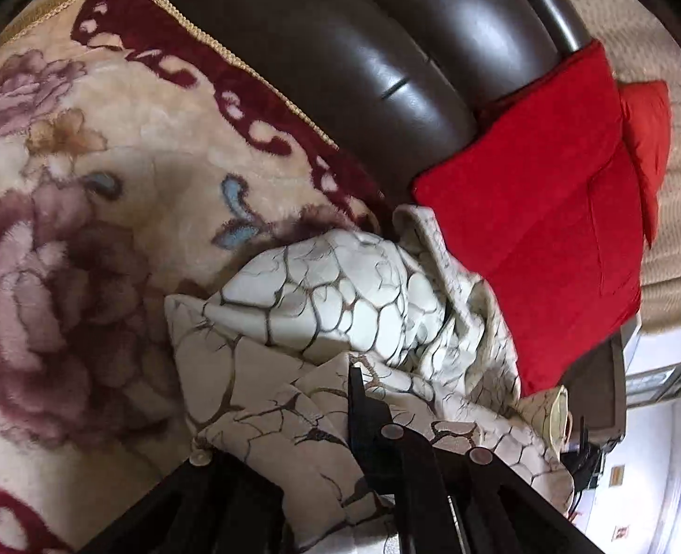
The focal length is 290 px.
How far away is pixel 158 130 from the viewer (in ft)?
0.474

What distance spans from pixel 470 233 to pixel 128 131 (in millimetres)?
395

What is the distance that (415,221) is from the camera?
223mm

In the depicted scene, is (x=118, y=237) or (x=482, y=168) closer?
(x=118, y=237)

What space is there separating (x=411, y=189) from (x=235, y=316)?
0.923ft

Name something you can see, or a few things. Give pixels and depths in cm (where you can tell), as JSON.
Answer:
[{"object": "red cushion", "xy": [537, 243], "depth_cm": 42.0}, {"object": "floral plush blanket", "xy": [78, 243]}, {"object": "dark leather headboard", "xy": [359, 64], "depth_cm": 24.8}]

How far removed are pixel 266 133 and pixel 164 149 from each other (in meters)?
0.092

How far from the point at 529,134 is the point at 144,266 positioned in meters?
0.446

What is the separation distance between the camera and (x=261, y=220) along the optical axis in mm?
185

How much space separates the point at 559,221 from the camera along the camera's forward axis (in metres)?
0.405

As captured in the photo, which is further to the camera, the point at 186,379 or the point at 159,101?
the point at 159,101

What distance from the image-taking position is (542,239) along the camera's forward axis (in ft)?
1.370

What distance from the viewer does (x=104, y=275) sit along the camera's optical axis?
0.355 ft

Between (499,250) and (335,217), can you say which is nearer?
(335,217)

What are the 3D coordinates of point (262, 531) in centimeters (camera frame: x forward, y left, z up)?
(4.3, 1.7, -5.5)

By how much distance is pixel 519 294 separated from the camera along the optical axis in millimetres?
478

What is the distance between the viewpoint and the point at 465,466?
6.3 cm

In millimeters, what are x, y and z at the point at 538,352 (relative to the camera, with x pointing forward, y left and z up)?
(595, -514, -180)
